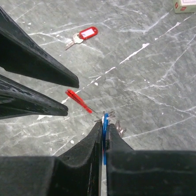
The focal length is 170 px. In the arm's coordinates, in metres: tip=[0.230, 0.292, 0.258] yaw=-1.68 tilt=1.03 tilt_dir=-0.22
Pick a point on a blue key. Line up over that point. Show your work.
Blue key: pixel (106, 121)
Spot straight below the gripper: (92, 127)
Error right in the image: about -0.004 m
Error up in the image: about 0.003 m
Image right, in the arm's axes = (cos(yaw), sin(yaw)) = (cos(-1.68), sin(-1.68)) = (-0.109, -0.994)
Image up, in the arm's axes = (-sin(yaw), cos(yaw)) = (0.994, -0.109)
Move = error right * image right + error up * image up = -0.004 * (-0.109, -0.994) + 0.003 * (0.994, -0.109) = (0.003, 0.004) m
Goal = tip + move = (0.230, 0.292) + (0.003, 0.004) = (0.233, 0.296) m
Length of the move = sqrt(0.003^2 + 0.004^2) = 0.005 m
Lined up to begin with (within 0.02 m)? 0.005 < 0.02, so yes
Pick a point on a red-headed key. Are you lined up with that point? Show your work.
Red-headed key: pixel (82, 36)
Spot straight below the gripper: (92, 127)
Error right in the image: about -0.028 m
Error up in the image: about 0.213 m
Image right, in the arm's axes = (cos(yaw), sin(yaw)) = (cos(-1.68), sin(-1.68)) = (-0.109, -0.994)
Image up, in the arm's axes = (-sin(yaw), cos(yaw)) = (0.994, -0.109)
Move = error right * image right + error up * image up = -0.028 * (-0.109, -0.994) + 0.213 * (0.994, -0.109) = (0.215, 0.005) m
Goal = tip + move = (0.230, 0.292) + (0.215, 0.005) = (0.445, 0.297) m
Length of the move = sqrt(0.215^2 + 0.005^2) = 0.215 m
Lined up (within 0.02 m)? 0.215 >= 0.02, so no
